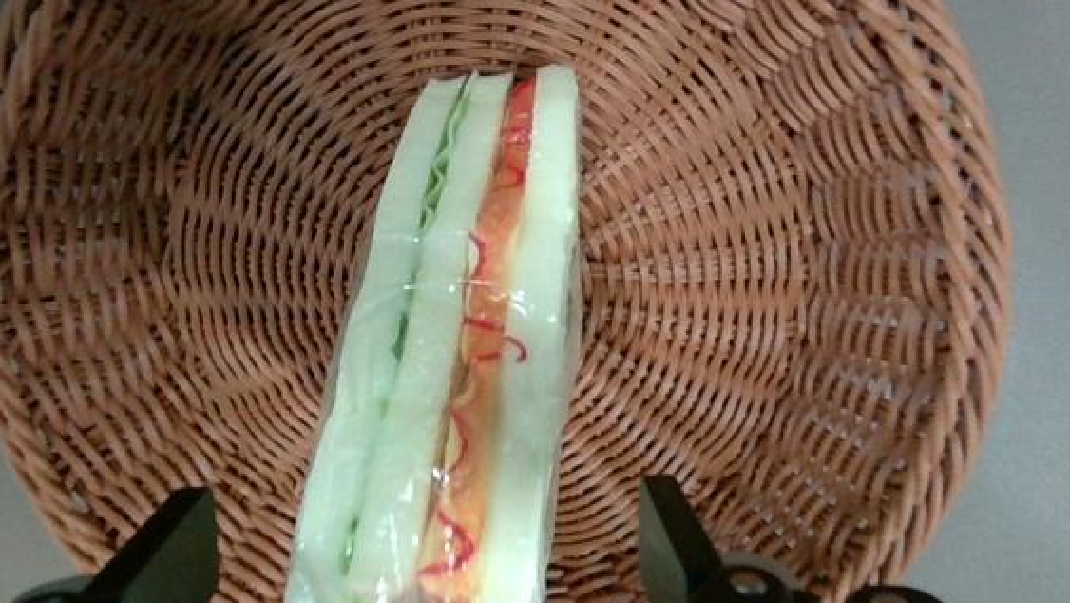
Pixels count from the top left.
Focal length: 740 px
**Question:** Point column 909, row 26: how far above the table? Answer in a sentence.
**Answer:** It's 54 millimeters up.

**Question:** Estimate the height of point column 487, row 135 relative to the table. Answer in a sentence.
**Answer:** It's 47 millimeters up.

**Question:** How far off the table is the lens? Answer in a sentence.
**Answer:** It's 248 millimeters up.

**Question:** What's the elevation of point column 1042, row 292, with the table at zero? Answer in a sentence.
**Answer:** Its height is 0 millimeters.

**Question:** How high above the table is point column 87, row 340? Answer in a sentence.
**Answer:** Its height is 30 millimeters.

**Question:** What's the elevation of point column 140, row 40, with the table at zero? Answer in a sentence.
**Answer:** Its height is 33 millimeters.

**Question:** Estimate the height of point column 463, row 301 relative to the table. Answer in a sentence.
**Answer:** Its height is 86 millimeters.

